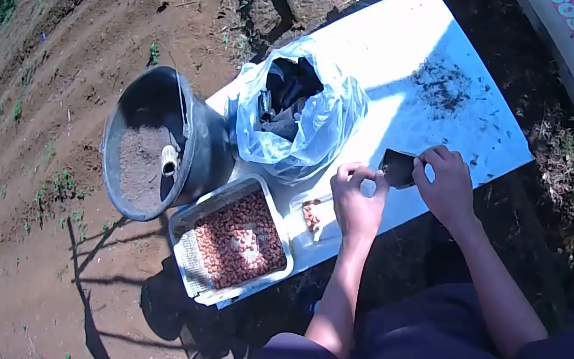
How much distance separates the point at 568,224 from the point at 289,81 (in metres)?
1.21

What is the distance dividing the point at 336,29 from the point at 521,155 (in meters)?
0.49

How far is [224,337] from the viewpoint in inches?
51.54

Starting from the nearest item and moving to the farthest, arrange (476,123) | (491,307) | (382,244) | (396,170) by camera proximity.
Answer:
(491,307) → (396,170) → (476,123) → (382,244)

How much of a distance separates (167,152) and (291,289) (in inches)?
38.90

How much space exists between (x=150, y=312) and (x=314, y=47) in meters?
1.34

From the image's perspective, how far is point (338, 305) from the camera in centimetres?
42.7

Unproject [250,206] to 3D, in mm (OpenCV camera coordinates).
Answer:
(-83, 57, 738)

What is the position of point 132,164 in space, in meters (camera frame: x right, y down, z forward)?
(-0.364, -0.041, 0.715)

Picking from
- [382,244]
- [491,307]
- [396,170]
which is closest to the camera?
[491,307]

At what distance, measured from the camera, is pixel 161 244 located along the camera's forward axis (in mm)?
1441

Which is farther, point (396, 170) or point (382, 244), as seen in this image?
point (382, 244)

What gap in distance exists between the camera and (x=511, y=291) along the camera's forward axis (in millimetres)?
336

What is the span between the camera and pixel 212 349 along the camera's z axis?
1.32m

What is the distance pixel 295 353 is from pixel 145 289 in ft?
4.40

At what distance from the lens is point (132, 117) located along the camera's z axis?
715mm

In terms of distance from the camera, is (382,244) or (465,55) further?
(382,244)

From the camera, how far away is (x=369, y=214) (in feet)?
1.53

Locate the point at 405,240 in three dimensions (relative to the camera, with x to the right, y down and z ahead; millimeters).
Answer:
(447, 233, 1199)

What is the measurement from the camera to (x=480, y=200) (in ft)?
3.72

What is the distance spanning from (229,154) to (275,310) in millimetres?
843

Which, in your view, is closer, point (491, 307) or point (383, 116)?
point (491, 307)

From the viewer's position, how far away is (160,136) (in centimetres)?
70.8
